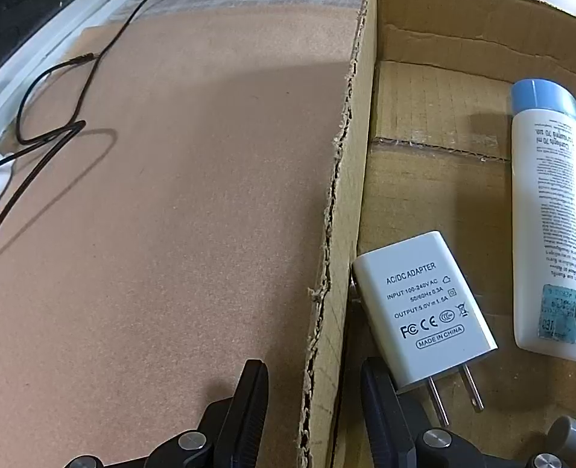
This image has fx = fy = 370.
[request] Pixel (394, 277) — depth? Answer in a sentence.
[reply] From the look of it, pixel (394, 277) is 11.4 cm from the camera.
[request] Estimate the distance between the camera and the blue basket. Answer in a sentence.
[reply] I can't find the blue basket in this picture.
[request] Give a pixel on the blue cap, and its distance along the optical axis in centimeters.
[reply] (547, 96), 14.1 cm
